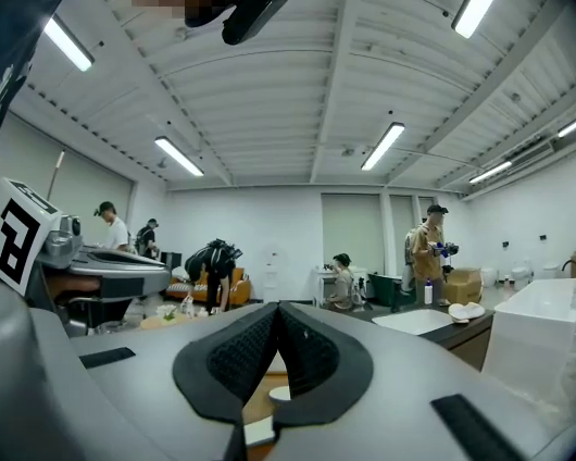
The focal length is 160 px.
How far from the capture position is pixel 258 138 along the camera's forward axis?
2324 millimetres

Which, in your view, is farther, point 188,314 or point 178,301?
point 178,301

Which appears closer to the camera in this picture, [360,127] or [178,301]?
[360,127]

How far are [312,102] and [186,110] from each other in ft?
5.21

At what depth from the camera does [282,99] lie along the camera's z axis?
1600 mm

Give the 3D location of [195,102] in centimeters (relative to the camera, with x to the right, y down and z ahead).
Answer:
(-110.8, -154.4, 149.8)

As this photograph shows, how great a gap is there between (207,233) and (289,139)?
8.878 ft

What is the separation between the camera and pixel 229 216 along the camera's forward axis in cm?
361.8

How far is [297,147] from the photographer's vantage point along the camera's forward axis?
2.57 metres

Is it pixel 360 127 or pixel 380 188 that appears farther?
pixel 380 188

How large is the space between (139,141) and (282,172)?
2.84m

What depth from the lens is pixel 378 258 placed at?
3530 mm

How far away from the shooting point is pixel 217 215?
3.62 meters

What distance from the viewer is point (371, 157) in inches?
87.36

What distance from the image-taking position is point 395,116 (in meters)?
1.72

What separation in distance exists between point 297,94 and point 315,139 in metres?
0.90

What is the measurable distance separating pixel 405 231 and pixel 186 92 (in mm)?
4899

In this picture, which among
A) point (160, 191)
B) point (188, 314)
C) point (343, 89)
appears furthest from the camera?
point (160, 191)

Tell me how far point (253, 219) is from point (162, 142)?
7.581ft

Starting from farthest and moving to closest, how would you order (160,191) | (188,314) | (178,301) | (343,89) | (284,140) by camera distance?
(160,191) > (178,301) > (284,140) > (343,89) > (188,314)

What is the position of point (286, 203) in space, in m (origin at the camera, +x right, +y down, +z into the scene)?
(-0.033, -0.596, 3.646)

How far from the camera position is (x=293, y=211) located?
361.7 cm

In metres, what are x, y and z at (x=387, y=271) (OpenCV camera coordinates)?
(2.259, 0.933, 3.418)
